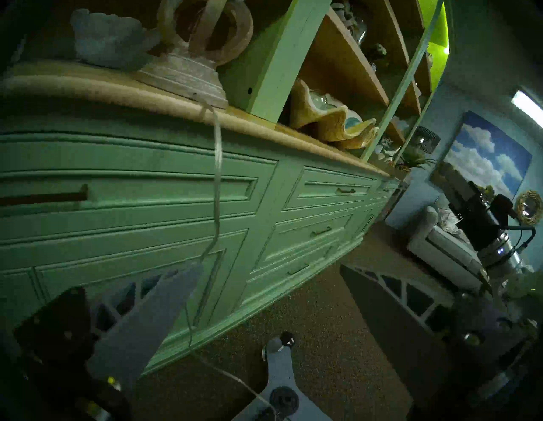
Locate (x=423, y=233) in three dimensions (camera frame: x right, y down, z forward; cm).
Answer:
(175.8, 28.1, 219.2)

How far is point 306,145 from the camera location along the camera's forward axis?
42.4 cm

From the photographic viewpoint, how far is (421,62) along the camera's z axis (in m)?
1.164

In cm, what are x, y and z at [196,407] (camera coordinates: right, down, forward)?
(-23.6, 62.4, 52.9)

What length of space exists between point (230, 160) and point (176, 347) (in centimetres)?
64.5

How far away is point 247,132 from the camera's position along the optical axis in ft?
0.989

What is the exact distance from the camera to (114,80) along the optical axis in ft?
0.586

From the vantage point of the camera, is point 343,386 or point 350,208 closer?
point 343,386

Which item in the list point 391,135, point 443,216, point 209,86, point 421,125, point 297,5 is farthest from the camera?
point 421,125

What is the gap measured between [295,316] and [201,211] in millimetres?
866

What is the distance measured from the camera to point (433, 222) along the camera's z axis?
213.1 cm

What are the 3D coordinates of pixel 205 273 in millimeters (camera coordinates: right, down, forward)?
(-159, 156, 493)

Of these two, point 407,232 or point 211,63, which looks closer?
point 211,63

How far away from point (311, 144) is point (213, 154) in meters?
0.229

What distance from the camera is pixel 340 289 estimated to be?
4.316ft

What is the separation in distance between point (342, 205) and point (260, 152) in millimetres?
654

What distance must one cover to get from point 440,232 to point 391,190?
1066 millimetres

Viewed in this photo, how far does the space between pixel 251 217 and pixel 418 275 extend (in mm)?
2294

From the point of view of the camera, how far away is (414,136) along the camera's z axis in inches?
103.92

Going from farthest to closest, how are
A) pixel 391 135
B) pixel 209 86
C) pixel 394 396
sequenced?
pixel 391 135 > pixel 394 396 > pixel 209 86

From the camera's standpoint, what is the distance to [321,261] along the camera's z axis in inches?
51.24

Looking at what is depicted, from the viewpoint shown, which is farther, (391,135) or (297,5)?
(391,135)

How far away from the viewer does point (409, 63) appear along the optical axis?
0.945 meters
